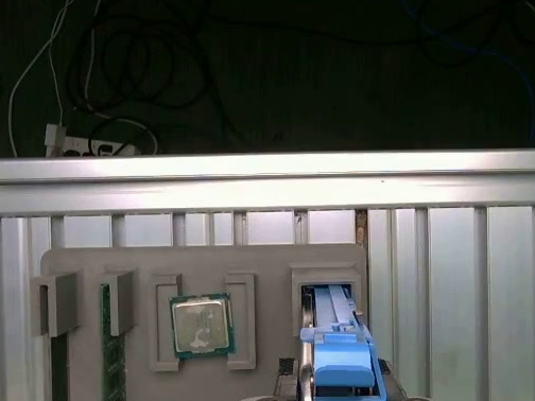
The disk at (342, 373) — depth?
12.2 centimetres
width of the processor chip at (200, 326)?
3.6 centimetres
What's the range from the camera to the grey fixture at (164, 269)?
26.5 centimetres
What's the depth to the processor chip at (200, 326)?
25.6 centimetres
